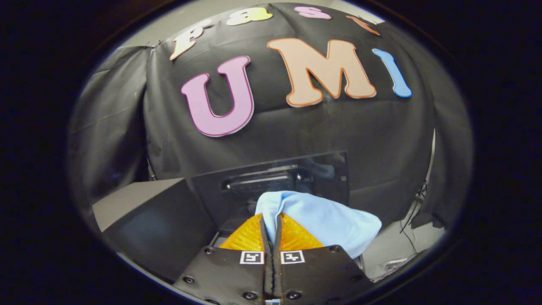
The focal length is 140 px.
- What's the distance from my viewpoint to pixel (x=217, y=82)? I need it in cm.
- Somewhere near 38.8 cm.
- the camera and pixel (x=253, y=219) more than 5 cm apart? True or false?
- true
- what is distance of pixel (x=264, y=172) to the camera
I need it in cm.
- About 27.2 cm.
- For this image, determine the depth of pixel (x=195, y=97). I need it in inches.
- That's 16.1 in.
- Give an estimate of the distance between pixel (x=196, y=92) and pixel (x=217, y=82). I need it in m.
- Approximately 0.095 m.
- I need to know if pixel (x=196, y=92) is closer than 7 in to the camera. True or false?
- false
